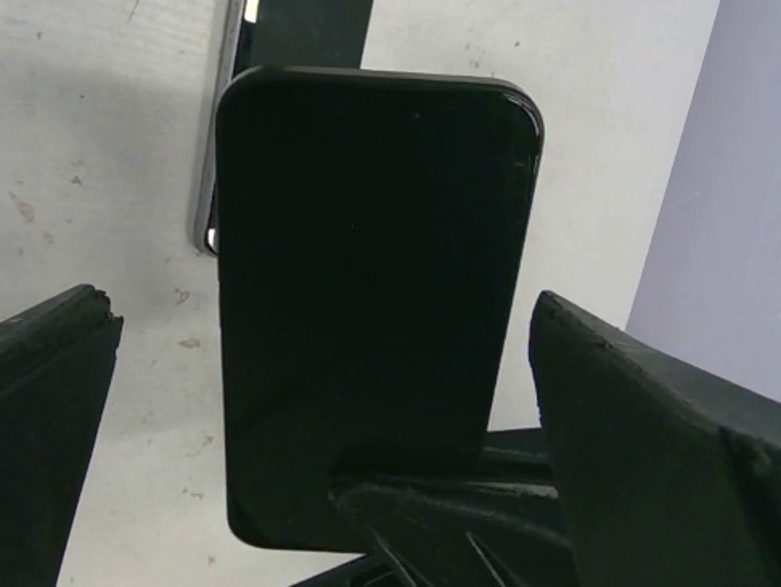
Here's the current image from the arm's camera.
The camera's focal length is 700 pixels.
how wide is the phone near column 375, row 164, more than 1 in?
yes
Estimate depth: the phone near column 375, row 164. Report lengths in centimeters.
15.1 cm
